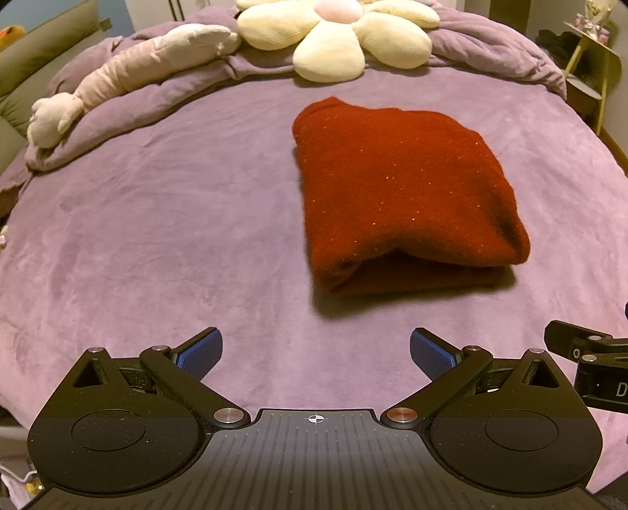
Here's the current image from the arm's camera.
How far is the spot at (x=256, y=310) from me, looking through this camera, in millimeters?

Somewhere near 288 millimeters.

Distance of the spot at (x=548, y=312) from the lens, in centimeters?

About 23.9 centimeters.

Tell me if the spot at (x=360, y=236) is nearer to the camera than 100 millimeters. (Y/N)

N

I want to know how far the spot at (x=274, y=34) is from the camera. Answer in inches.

Close to 20.3 inches.

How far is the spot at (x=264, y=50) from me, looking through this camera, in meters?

Its depth is about 0.560 meters.

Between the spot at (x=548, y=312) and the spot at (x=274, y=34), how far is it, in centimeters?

Roughly 71.4 centimeters.

